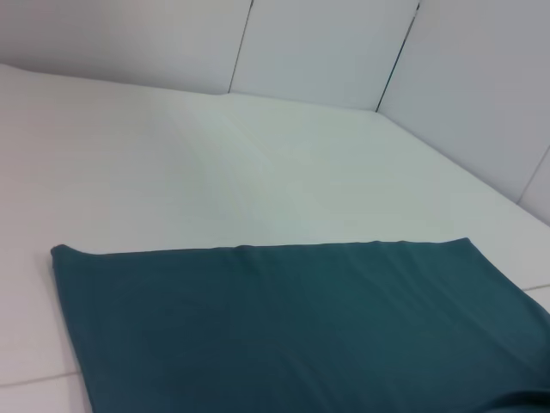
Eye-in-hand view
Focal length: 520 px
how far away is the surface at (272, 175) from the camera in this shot 72.6 cm.
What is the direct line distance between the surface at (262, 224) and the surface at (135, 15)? 43.8 cm.
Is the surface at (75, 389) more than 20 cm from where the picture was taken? Yes.
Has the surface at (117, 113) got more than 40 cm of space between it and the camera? Yes.
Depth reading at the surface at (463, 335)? 53.2 cm.
